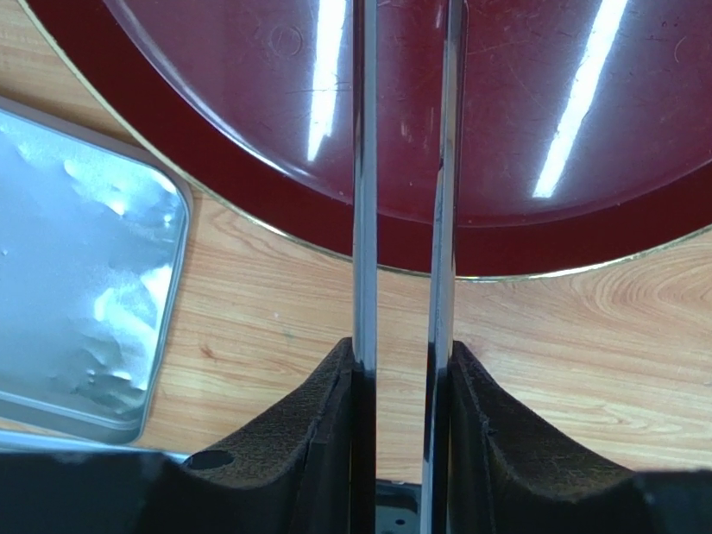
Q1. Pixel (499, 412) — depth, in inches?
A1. I'd say 3.6 inches.

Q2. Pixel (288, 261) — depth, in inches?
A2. I'd say 10.0 inches.

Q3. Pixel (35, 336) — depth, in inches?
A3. I'd say 11.6 inches.

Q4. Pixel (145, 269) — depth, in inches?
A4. I'd say 10.3 inches.

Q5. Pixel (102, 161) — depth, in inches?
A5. I'd say 9.1 inches.

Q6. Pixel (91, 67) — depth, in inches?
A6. I'd say 7.5 inches.

